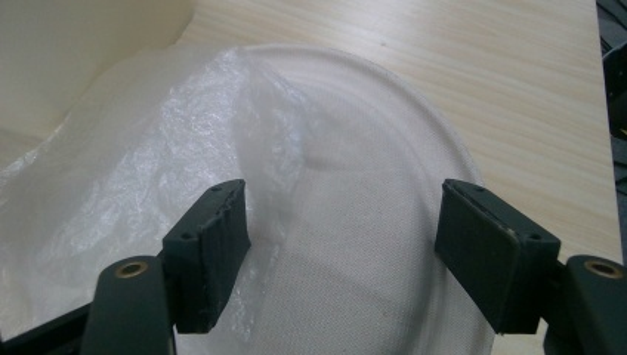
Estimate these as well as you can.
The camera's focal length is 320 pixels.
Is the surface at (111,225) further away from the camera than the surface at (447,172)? no
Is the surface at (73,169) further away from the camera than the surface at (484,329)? yes
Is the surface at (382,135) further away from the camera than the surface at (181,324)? yes
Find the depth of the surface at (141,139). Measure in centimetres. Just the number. 15.8
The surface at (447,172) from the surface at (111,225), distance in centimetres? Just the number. 15.2
